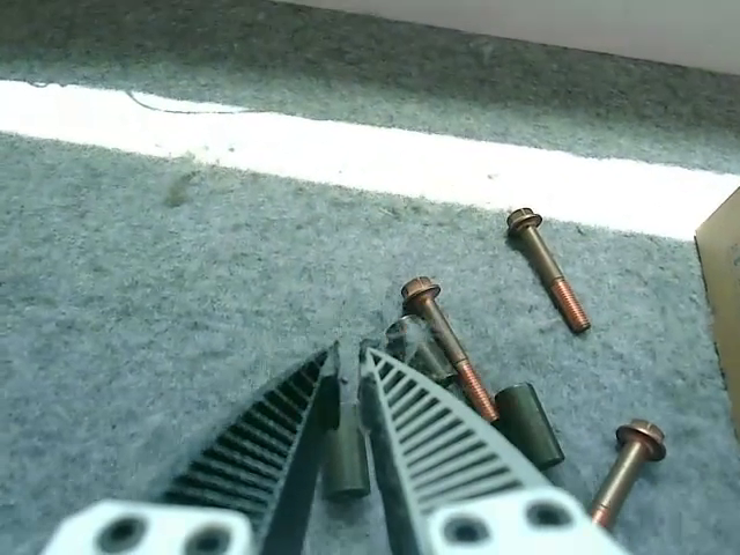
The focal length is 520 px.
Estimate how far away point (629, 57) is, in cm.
44.8
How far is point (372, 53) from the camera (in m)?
0.387
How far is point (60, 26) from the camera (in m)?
0.346
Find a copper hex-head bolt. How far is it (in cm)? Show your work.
Pixel: (523, 222)
Endpoints: (518, 210), (574, 332)
Size in the image = sqrt((574 - 518)**2 + (332 - 210)**2) = 134 px
Real size ~ 7.2 cm
Depth = focal length * real size / size in the image = 520 * 7.2 / 134 = 27.9 cm
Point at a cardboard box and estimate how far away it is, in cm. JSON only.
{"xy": [718, 236], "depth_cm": 29.9}
